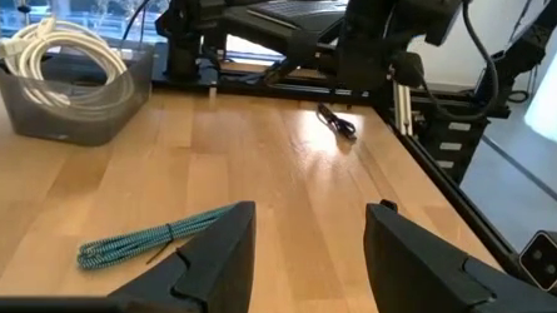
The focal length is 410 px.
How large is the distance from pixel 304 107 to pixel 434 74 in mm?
3043

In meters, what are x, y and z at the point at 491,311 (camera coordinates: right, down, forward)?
(0.029, 0.021, 0.056)

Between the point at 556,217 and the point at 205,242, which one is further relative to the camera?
the point at 556,217

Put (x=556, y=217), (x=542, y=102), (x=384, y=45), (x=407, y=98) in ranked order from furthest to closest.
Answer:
(x=542, y=102) > (x=556, y=217) > (x=407, y=98) > (x=384, y=45)

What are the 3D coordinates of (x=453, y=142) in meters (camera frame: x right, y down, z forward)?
(0.349, -0.029, 0.813)

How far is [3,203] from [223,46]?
68.6 cm

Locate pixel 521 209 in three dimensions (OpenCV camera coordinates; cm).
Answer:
(127.9, 28.0, 215.3)

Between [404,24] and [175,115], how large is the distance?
34.3cm

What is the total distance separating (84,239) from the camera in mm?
364

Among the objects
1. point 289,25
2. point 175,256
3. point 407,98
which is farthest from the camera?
point 289,25

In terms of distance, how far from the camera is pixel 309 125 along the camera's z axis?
651 millimetres

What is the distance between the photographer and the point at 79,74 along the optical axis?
24.71 inches

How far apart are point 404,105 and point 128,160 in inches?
18.01

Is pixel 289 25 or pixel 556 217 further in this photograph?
pixel 556 217

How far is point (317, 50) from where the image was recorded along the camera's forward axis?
555 mm

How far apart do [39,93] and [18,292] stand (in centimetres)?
25.4

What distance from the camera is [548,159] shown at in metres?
2.752

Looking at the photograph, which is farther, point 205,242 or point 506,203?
point 506,203

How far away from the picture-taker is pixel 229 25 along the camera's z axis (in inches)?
37.35

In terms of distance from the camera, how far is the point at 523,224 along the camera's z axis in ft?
6.644

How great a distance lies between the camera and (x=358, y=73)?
514 millimetres

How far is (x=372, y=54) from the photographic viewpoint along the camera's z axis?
507 mm

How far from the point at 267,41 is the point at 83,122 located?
0.510m
